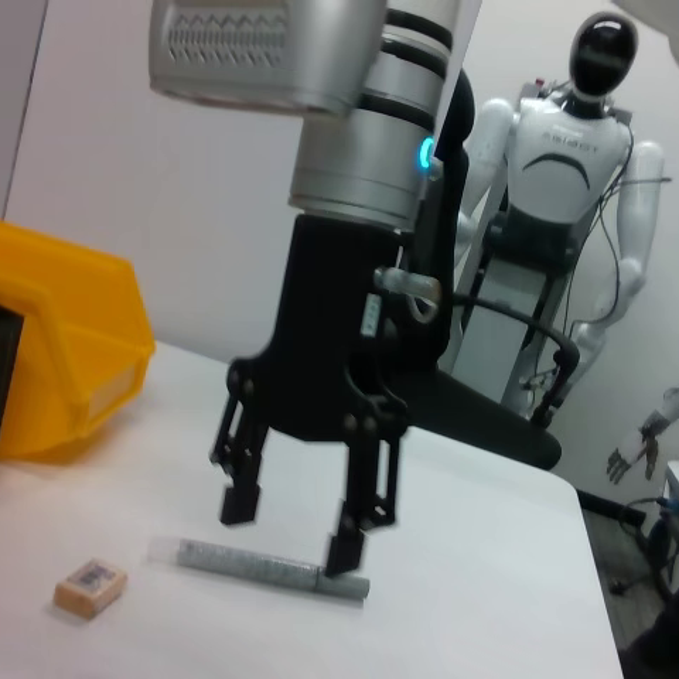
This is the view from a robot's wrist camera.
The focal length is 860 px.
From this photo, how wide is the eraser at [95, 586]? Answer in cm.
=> 2.3 centimeters
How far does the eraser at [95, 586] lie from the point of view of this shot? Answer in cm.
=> 42.8 centimeters
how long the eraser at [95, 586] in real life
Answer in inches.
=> 1.3 inches
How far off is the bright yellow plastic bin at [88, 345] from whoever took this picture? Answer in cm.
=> 65.0 centimeters
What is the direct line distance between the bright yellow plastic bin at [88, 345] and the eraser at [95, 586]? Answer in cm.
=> 26.1 centimeters
